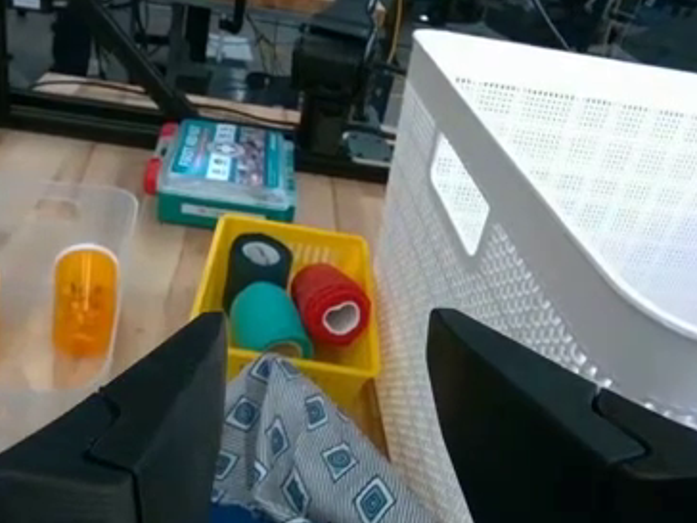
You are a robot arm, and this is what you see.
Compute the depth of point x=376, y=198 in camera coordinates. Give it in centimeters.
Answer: 69.0 centimeters
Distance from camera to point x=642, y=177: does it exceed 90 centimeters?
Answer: no
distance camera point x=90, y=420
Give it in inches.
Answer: 2.5 inches
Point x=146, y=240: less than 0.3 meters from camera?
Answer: no
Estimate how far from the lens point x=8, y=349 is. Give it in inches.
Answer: 15.1 inches
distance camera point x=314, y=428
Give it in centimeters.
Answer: 31.3 centimeters
